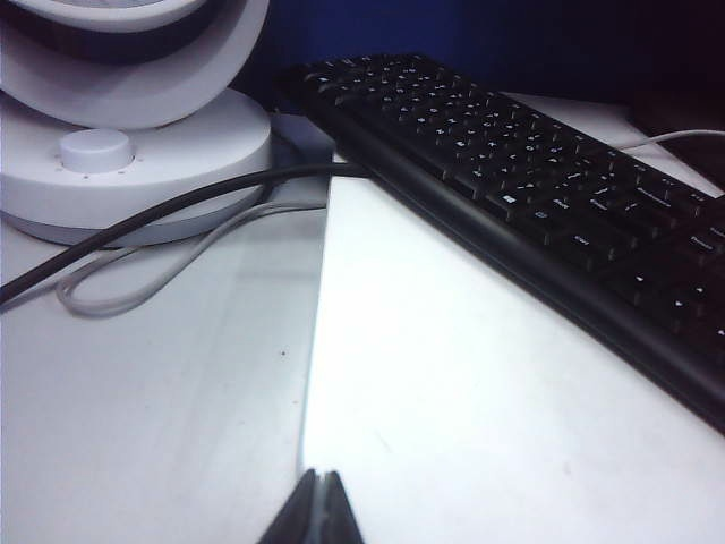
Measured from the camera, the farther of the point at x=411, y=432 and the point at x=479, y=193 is the point at x=479, y=193.
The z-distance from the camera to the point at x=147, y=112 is 34.6 cm.
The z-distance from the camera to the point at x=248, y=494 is 21.4 cm.
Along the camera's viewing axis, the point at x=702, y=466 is 17.9 cm out.
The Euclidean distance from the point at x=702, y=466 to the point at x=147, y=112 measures 35.9 cm.
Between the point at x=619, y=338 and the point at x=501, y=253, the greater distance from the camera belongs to the point at x=501, y=253.
